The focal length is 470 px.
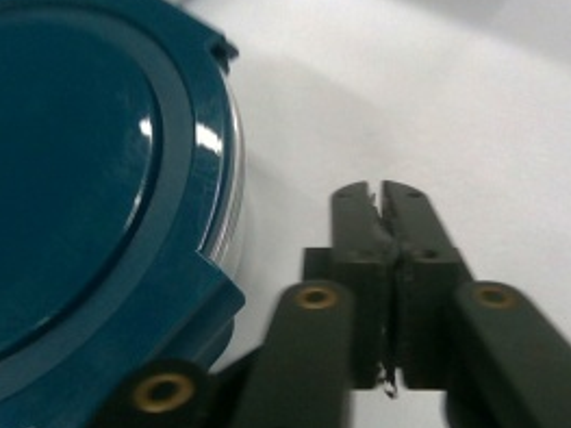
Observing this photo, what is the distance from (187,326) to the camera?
4.38 inches

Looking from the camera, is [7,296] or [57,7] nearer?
[7,296]

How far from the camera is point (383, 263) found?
0.263 feet

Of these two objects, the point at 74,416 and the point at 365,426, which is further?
the point at 365,426

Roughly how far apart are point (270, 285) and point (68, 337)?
3.12 inches

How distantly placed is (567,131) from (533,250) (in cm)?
5.4

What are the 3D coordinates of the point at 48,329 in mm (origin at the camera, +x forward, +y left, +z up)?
(114, 54, -26)

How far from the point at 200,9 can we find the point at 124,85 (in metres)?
0.12

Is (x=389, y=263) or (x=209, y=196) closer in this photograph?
(x=389, y=263)

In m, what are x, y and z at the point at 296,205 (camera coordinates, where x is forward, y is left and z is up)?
(0.189, -0.005, 0.004)

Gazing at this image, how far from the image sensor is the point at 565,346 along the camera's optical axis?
0.193 ft

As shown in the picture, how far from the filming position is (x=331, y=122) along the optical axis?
7.92 inches

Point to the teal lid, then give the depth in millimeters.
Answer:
(40, 218), 126 millimeters

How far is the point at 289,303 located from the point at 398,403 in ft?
0.33

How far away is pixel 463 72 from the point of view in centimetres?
19.7

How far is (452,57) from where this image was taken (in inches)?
7.95

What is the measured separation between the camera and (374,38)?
21.4cm

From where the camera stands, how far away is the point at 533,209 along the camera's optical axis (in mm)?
168
